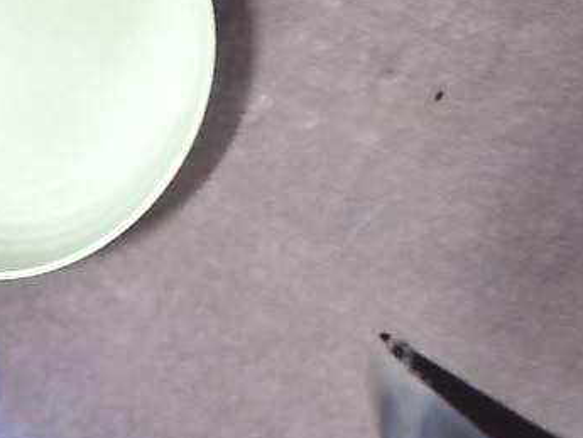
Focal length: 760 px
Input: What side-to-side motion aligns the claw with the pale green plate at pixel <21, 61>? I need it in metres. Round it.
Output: 0.09 m to the left
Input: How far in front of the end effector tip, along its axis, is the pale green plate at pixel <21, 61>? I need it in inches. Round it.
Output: about 10 in
